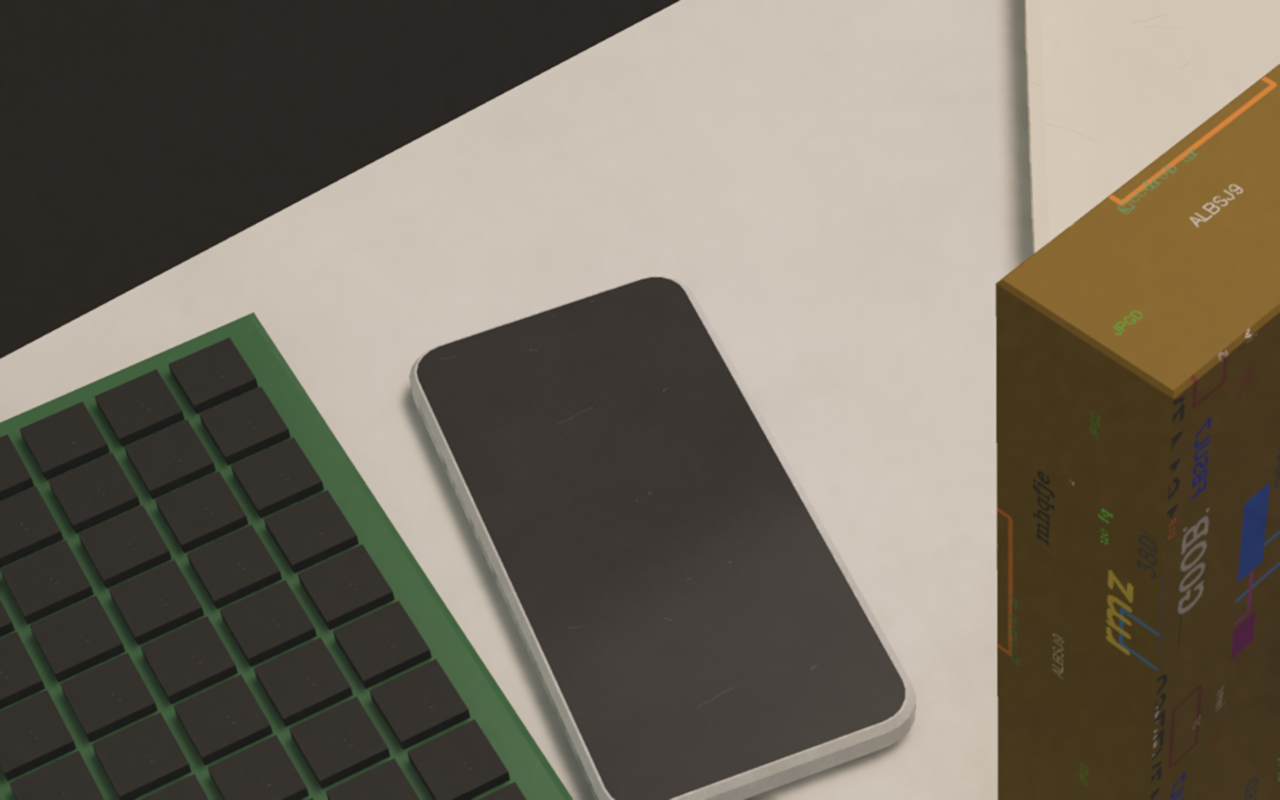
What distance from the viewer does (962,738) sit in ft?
2.161

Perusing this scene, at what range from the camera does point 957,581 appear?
2.256 ft

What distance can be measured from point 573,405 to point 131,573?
11.0 cm

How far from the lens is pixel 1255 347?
1.625ft

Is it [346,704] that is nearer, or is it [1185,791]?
[1185,791]

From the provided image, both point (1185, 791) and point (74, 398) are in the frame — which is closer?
point (1185, 791)

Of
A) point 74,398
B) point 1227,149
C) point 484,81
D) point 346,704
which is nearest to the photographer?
point 1227,149

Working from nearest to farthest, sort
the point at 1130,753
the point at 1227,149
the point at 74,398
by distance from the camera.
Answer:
the point at 1227,149, the point at 1130,753, the point at 74,398

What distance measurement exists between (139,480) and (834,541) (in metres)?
0.161

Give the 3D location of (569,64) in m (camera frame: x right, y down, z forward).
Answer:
(-0.019, -0.089, 0.817)

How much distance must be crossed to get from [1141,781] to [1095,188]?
0.773 ft

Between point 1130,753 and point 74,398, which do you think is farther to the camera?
point 74,398

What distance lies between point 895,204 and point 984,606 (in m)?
0.130

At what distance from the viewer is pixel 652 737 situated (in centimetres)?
65.6

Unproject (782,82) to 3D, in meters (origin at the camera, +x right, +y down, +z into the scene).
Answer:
(0.037, -0.083, 0.804)

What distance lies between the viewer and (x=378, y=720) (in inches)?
25.91

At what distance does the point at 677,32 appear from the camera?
2.695 feet

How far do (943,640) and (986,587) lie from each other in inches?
0.70

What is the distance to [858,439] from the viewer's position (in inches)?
28.29

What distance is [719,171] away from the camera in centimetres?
78.4

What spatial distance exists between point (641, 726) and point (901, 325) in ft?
0.448

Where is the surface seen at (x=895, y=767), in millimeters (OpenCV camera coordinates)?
(54, 78, 655)

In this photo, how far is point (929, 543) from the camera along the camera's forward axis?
696mm
